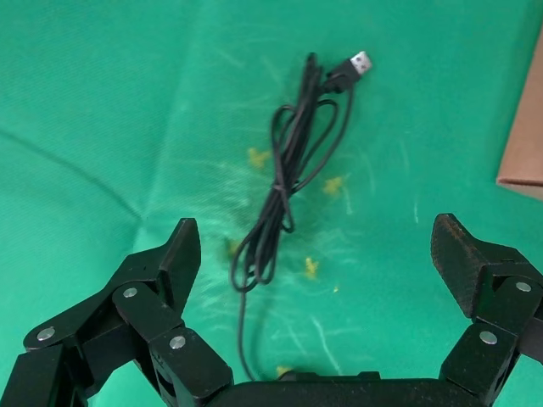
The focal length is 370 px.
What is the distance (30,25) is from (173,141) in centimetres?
9.2

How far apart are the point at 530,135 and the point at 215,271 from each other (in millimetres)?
251

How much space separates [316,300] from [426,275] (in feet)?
0.309

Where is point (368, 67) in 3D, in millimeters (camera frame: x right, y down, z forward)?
(66, -93, 249)

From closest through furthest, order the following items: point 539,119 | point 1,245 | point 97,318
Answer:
point 97,318 → point 1,245 → point 539,119

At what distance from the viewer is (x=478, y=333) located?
0.080m

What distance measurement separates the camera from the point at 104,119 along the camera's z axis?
0.218 metres

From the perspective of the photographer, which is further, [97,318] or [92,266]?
[92,266]

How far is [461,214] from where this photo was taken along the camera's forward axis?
0.943 ft

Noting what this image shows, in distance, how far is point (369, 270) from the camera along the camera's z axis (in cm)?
27.3

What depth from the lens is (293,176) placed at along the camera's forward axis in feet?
0.784

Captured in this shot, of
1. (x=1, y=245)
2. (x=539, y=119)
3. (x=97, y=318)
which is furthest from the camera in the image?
(x=539, y=119)

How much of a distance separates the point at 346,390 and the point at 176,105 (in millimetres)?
197

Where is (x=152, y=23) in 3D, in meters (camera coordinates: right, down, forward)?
(-0.068, -0.104, 0.217)

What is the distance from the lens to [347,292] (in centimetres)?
27.1

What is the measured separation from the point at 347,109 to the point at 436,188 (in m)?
0.095

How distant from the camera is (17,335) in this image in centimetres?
22.1

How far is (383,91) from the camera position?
25.7cm

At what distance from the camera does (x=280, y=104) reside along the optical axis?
0.241 metres

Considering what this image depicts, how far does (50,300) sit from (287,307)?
0.147 metres

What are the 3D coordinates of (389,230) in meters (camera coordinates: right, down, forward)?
(0.088, 0.020, 0.273)

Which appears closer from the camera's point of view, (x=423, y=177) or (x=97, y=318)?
(x=97, y=318)
